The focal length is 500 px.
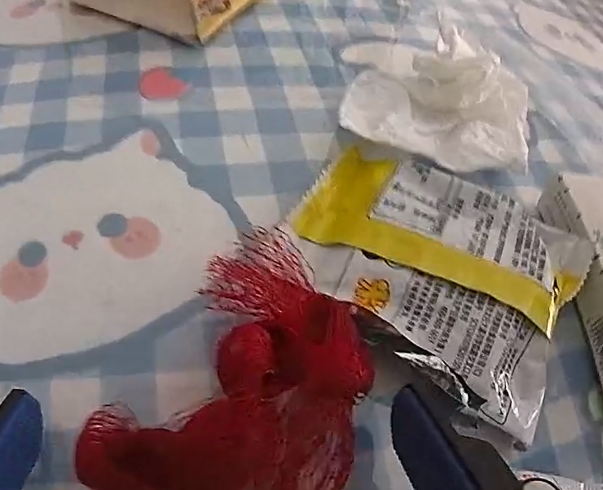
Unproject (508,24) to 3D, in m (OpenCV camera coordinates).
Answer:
(0.142, -0.145, 0.292)

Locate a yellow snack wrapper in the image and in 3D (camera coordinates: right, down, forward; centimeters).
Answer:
(449, 244), at (4.4, -0.1, 14.5)

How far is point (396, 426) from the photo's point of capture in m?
0.114

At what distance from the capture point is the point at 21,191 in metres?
0.152

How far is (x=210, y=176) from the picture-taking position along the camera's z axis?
0.170 metres

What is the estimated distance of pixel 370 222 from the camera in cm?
15.0

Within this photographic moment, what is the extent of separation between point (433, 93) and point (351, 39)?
0.067 m

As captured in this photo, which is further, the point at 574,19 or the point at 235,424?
the point at 574,19

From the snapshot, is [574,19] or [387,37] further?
[574,19]

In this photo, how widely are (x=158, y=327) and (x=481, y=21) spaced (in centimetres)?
27.3

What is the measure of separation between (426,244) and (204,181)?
0.076 m

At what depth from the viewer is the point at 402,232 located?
0.482ft

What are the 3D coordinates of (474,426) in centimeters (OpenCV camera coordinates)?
(5.1, 5.1, 13.2)

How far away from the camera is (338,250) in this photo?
14.6cm

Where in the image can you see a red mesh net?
[268, 425]

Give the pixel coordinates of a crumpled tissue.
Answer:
(449, 98)

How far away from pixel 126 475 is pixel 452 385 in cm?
8.3

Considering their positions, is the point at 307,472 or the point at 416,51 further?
the point at 416,51

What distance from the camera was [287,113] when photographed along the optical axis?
19.5cm

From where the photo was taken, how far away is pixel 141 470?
3.85 inches
